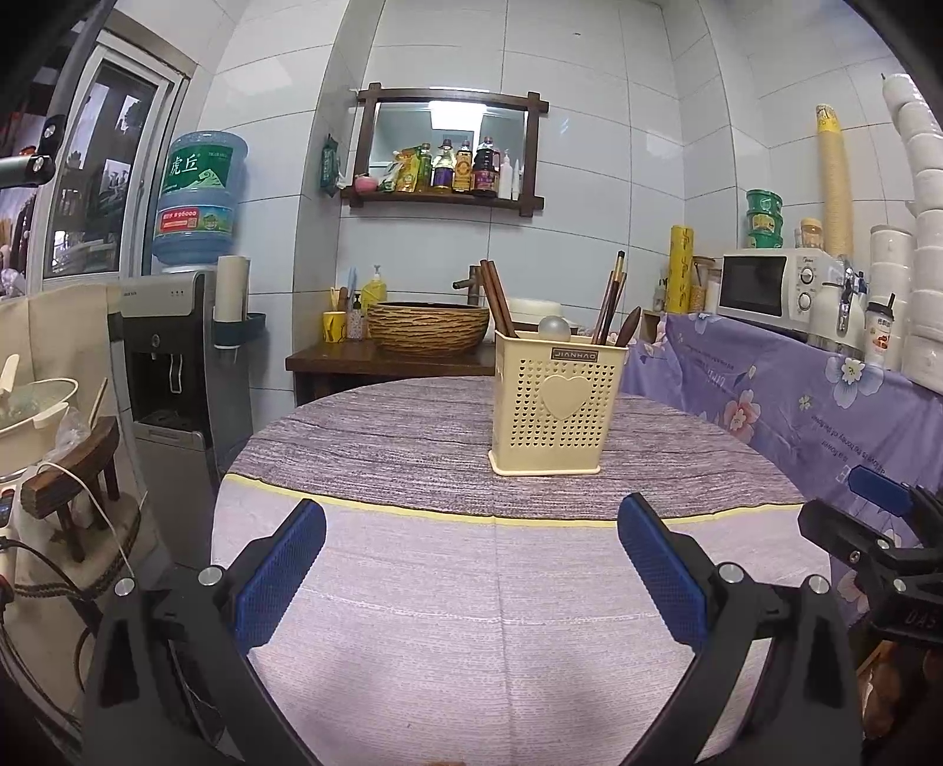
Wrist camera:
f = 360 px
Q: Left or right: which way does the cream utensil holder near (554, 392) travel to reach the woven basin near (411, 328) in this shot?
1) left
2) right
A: 1)
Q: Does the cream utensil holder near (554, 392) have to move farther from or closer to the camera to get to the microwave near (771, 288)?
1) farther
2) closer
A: 1)
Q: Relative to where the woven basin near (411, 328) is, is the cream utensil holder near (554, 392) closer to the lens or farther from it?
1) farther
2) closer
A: 2)
